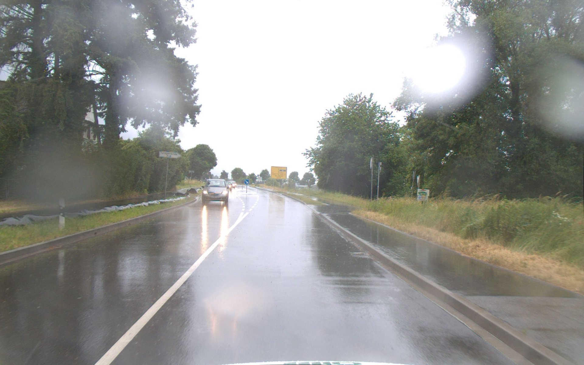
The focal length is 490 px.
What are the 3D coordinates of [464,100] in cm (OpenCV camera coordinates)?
(1232, -555, 3613)

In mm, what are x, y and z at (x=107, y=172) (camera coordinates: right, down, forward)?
(-9967, -349, 25892)

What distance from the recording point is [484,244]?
1140cm

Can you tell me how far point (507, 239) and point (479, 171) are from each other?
32147mm

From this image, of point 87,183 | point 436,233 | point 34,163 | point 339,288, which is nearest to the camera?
point 339,288

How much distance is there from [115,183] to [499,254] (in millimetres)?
22636

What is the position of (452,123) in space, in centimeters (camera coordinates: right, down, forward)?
(1316, -450, 4160)

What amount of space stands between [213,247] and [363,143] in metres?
56.1

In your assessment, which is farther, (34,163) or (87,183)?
(87,183)

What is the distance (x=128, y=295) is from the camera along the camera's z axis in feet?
21.4

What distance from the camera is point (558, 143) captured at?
38193mm

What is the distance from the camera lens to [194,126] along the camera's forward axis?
126 ft

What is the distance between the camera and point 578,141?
3819 centimetres

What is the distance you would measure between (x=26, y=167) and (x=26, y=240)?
51.2ft

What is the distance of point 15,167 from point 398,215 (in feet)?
65.7

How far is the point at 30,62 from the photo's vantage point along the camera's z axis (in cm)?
2372

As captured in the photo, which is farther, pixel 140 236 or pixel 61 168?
pixel 140 236

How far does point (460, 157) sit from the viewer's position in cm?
3806

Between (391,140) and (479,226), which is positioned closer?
(479,226)

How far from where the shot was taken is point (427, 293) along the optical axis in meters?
7.08

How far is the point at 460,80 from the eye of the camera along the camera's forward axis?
124ft

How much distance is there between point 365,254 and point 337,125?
2268 inches

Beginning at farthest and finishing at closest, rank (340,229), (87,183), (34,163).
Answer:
(87,183) → (34,163) → (340,229)
